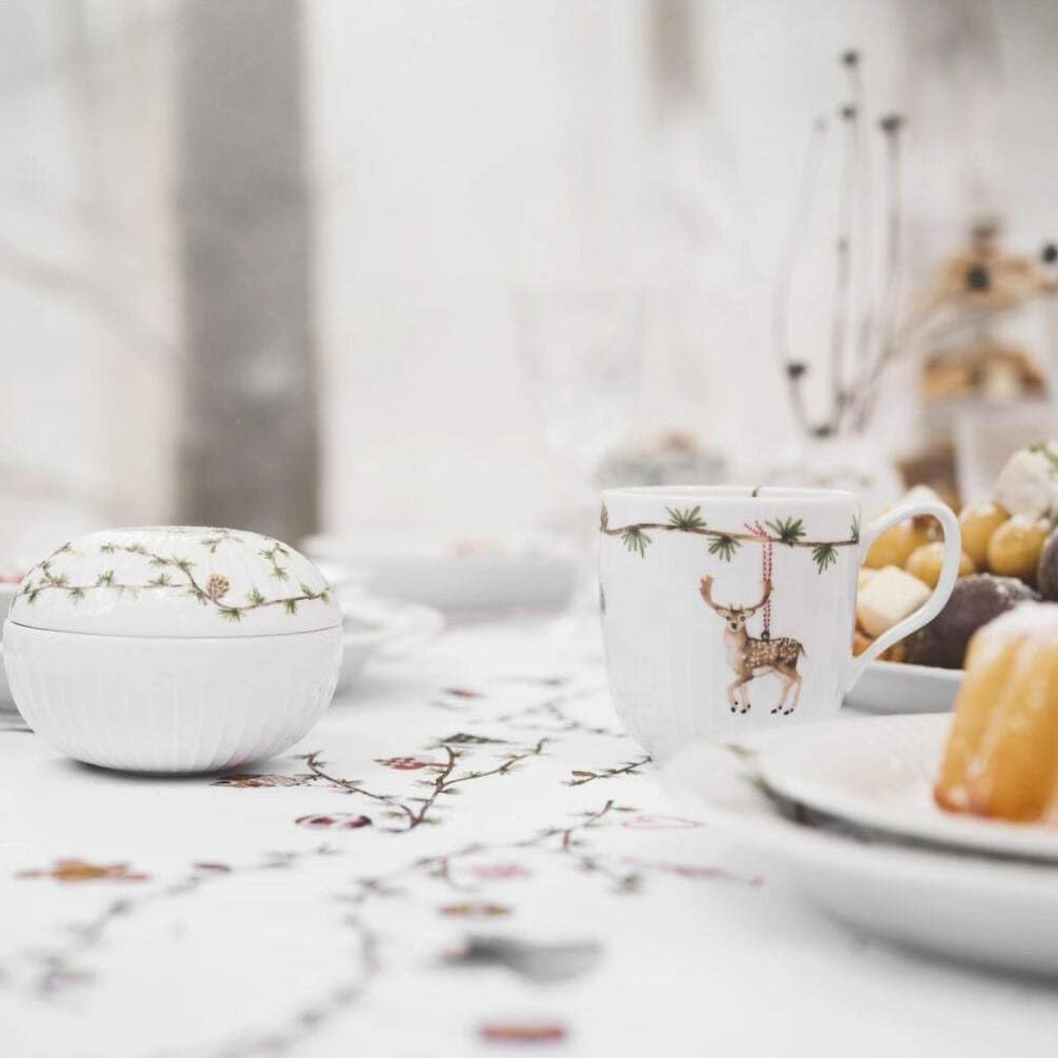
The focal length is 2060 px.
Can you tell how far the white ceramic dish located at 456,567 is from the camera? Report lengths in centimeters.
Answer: Somewhere near 109.5 cm.
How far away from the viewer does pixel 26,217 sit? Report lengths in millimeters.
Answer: 1591 mm from the camera.
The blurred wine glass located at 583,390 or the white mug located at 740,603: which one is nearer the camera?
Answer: The closer one is the white mug.
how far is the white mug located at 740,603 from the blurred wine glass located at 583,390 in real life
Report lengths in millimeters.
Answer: About 503 mm, straight-line.
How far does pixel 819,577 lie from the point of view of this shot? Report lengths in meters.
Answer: 0.665 m or so.
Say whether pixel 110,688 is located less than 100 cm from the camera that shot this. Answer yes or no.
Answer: yes
